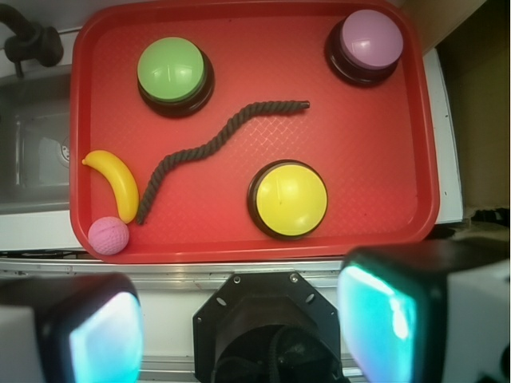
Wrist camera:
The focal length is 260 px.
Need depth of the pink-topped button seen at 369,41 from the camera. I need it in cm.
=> 27.0 centimeters from the camera.
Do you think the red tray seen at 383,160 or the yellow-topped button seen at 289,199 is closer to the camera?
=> The yellow-topped button is closer to the camera.
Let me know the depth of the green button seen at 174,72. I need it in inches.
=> About 10.6 inches from the camera.
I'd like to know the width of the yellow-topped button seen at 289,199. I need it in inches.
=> I'd put it at 3.1 inches.
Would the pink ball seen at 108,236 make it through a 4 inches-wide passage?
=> yes
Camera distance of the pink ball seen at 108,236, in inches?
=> Maybe 10.4 inches.
